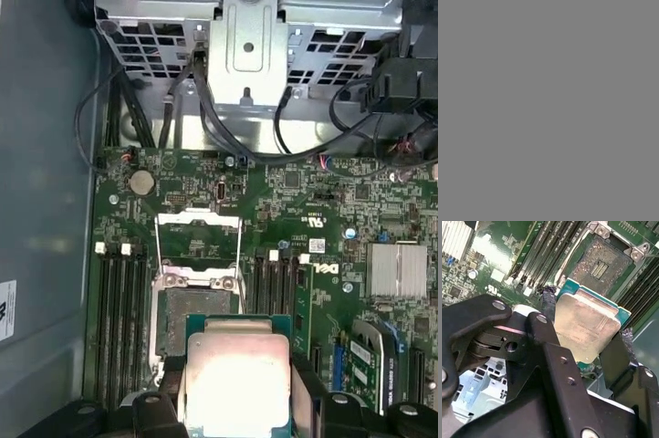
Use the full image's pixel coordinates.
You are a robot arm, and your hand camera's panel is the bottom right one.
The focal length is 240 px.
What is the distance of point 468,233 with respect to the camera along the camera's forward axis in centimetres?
25.4

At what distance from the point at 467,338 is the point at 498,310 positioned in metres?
0.020

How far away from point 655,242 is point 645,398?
0.706 feet

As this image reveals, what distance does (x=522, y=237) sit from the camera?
26.1cm

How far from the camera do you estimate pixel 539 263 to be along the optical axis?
27.0 cm

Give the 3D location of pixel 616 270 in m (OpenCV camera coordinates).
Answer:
(0.075, -0.066, 0.269)

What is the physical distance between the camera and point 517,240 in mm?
262

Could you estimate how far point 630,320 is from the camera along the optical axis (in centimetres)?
30.2

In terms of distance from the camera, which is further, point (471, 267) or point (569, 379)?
point (471, 267)

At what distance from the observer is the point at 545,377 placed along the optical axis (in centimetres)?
7.9

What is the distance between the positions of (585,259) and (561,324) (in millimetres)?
146

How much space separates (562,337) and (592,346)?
21mm

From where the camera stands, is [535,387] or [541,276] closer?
[535,387]

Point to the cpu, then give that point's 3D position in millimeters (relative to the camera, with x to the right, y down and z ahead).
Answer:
[589, 320], at (23, -5, 141)

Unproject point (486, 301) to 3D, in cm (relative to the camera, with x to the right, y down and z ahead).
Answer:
(-2.7, -1.2, 10.3)

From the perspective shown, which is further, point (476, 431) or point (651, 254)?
point (651, 254)

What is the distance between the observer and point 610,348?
0.146 metres

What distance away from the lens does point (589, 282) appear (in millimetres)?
277
